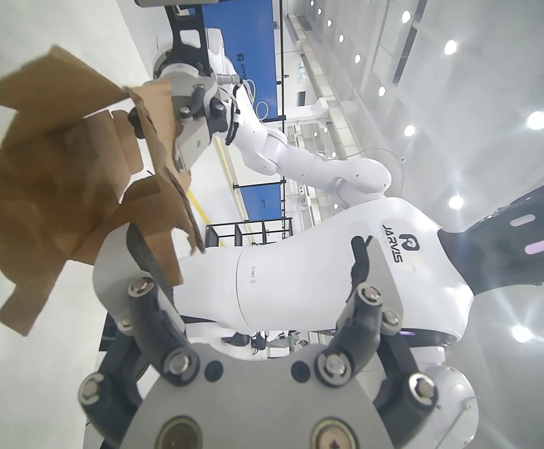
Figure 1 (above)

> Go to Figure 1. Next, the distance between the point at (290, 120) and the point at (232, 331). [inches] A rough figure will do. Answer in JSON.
{"result_in": 254}
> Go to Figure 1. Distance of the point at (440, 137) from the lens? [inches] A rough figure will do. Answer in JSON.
{"result_in": 131}
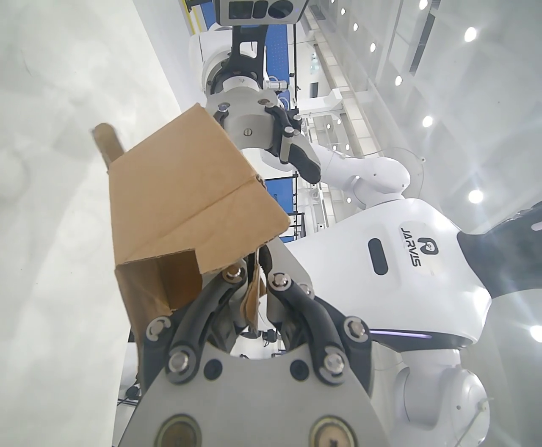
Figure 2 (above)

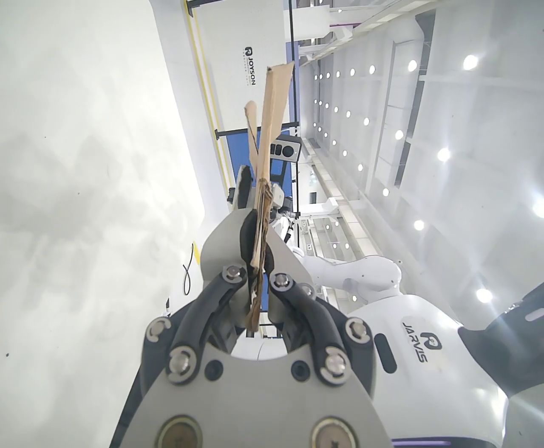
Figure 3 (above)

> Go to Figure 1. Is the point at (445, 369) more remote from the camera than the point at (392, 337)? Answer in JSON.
{"result": true}
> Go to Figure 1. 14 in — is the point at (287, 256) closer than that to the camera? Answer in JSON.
{"result": false}
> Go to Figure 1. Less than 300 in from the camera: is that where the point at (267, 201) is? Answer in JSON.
{"result": true}
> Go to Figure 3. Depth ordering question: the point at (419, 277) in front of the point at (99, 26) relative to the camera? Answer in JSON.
{"result": false}
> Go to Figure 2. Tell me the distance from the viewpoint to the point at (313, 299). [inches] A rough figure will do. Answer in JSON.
{"result_in": 3}
